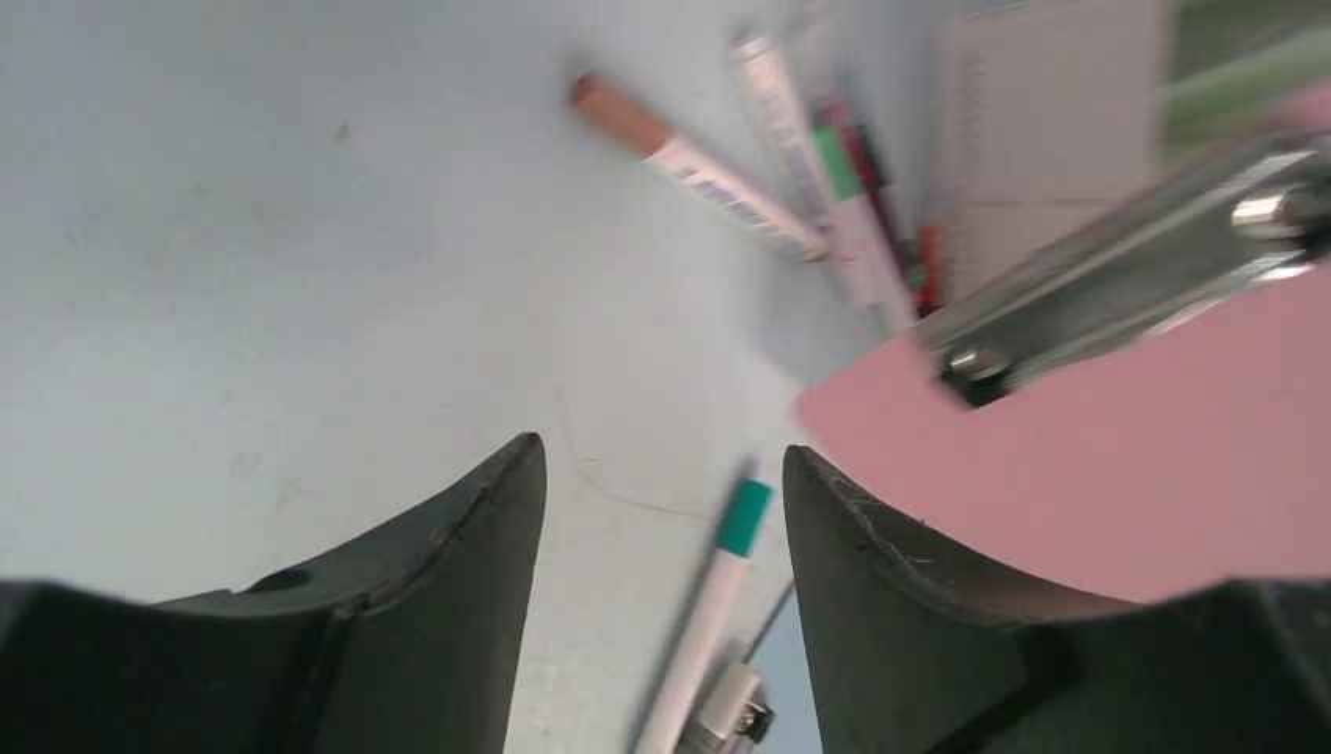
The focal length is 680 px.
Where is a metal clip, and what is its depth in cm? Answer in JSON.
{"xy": [1226, 228], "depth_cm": 14.2}
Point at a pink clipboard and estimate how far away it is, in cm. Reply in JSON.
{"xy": [1134, 478], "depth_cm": 18.2}
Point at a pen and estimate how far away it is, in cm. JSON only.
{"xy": [727, 569], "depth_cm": 26.7}
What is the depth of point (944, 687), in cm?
6.2
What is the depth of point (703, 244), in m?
0.240
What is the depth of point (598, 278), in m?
0.214
